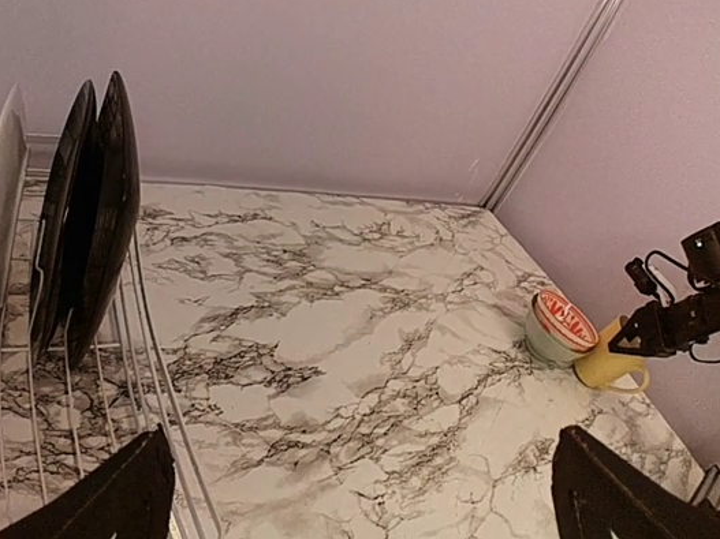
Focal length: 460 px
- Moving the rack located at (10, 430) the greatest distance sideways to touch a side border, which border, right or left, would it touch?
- right
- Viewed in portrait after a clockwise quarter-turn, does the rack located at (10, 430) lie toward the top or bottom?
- top
